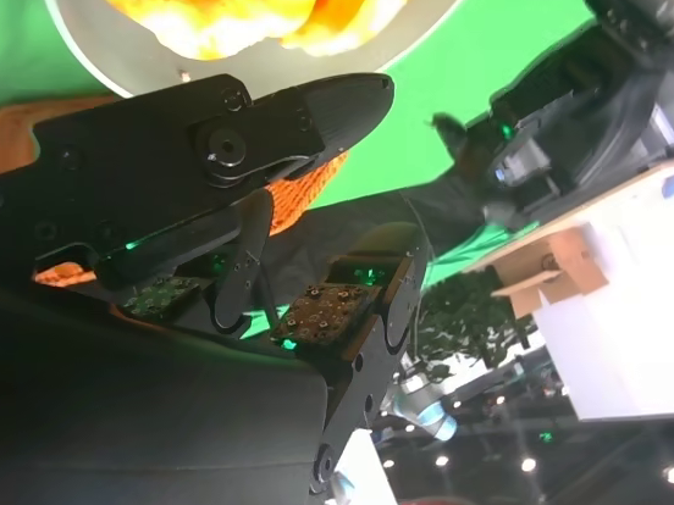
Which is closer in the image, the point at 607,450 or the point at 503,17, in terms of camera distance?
the point at 503,17

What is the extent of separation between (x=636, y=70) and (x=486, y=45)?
272 mm

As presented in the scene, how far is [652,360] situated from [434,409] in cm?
164.7

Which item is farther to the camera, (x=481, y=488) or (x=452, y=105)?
(x=481, y=488)

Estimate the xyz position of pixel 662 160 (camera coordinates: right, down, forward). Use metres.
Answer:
(1.286, -0.364, 1.874)

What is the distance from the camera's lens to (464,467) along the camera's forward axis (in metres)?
5.467

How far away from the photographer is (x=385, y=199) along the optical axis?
1.177 meters

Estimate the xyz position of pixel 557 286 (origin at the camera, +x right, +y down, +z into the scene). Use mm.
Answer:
(1131, 173, 2433)

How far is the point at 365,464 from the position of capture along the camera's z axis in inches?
78.32

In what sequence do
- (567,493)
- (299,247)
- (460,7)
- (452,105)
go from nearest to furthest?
(460,7)
(452,105)
(299,247)
(567,493)

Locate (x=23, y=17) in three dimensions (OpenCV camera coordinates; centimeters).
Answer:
(-17.5, -13.2, 26.5)

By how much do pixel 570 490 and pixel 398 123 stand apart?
5.043 meters

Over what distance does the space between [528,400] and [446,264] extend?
4744 millimetres

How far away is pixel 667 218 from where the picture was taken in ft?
7.053

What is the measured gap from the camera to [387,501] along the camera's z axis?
1.991m

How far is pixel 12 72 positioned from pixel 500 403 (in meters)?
5.887

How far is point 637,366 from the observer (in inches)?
93.93

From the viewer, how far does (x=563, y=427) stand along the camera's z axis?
514.8 centimetres

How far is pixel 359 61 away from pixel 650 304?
2.512m

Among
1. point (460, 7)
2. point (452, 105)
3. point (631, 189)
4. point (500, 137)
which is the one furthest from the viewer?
point (631, 189)

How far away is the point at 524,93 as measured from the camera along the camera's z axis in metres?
0.268

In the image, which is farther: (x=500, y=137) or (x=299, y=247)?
(x=299, y=247)

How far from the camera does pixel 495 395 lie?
5493mm
